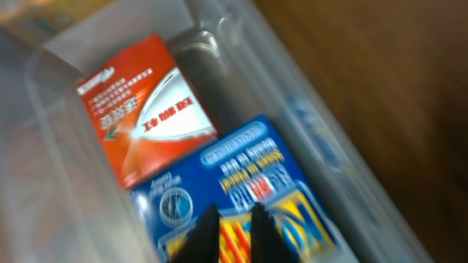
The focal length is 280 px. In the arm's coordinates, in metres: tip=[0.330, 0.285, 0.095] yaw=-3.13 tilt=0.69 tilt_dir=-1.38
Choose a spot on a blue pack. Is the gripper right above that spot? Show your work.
Blue pack: pixel (241, 172)
Where the gripper would land: (256, 210)
Error right in the picture: about -0.006 m
Error up in the picture: about 0.024 m
Picture right, in the arm's axes = (cos(yaw), sin(yaw)) = (cos(-3.13), sin(-3.13)) = (-1.000, -0.012)
Picture up, in the arm's axes = (-sin(yaw), cos(yaw)) = (0.012, -1.000)
Move = error right * picture right + error up * picture up = -0.006 * (-1.000, -0.012) + 0.024 * (0.012, -1.000) = (0.006, -0.024) m
Goal = tip + move = (0.330, 0.285) + (0.006, -0.024) = (0.336, 0.261) m
Distance to move = sqrt(0.006^2 + (-0.024)^2) = 0.025 m
Lined up (within 0.02 m)? 0.025 >= 0.02, so no
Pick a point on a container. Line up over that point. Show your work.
Container: pixel (74, 231)
Where the gripper would land: (256, 210)
Error right in the picture: about -0.139 m
Error up in the picture: about -0.017 m
Picture right, in the arm's axes = (cos(yaw), sin(yaw)) = (cos(-3.13), sin(-3.13)) = (-1.000, -0.012)
Picture up, in the arm's axes = (-sin(yaw), cos(yaw)) = (0.012, -1.000)
Move = error right * picture right + error up * picture up = -0.139 * (-1.000, -0.012) + (-0.017) * (0.012, -1.000) = (0.139, 0.019) m
Goal = tip + move = (0.330, 0.285) + (0.139, 0.019) = (0.469, 0.304) m
Distance to move = sqrt(0.139^2 + 0.019^2) = 0.140 m
Lined up to begin with (within 0.02 m)? 0.140 >= 0.02, so no
